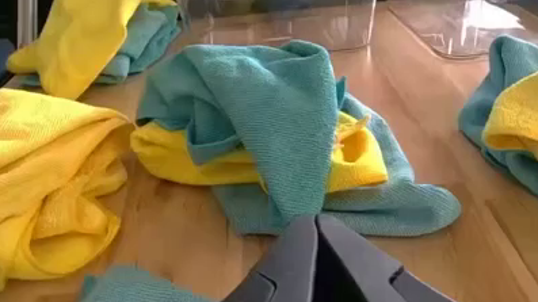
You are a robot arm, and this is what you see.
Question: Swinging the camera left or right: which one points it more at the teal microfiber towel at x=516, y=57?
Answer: right

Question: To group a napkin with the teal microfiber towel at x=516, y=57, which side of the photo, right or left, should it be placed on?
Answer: right

